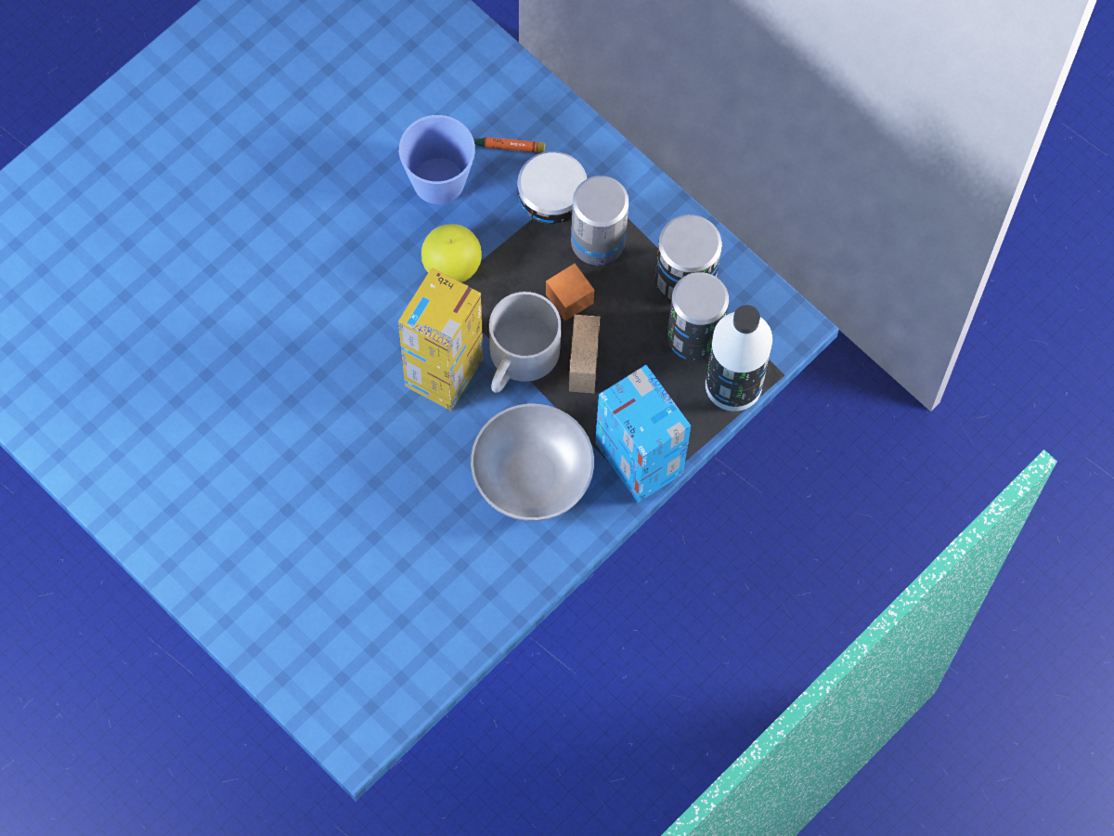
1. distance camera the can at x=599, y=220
approximately 3.35 meters
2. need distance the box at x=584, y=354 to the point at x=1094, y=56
approximately 1.56 meters
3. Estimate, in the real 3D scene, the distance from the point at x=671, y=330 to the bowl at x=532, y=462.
approximately 0.23 meters
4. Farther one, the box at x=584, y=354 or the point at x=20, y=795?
the point at x=20, y=795
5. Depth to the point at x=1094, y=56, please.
approximately 4.58 meters
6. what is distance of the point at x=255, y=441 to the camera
approximately 3.38 meters
